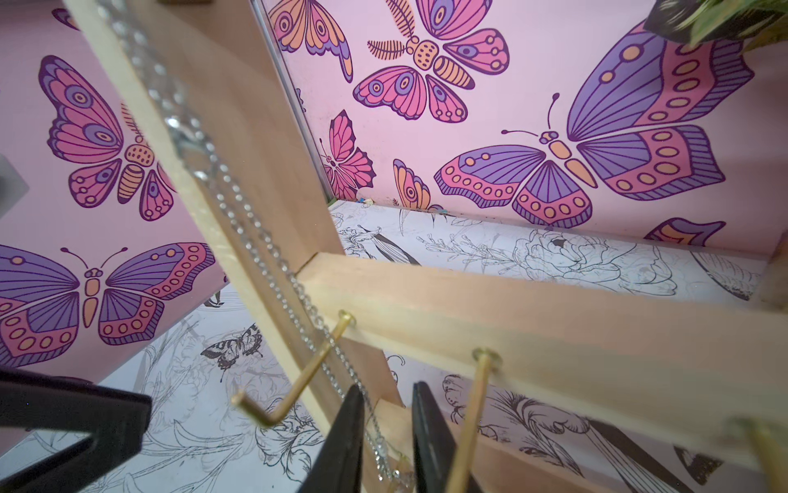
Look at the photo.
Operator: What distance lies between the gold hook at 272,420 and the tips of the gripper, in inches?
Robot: Roughly 1.6 inches
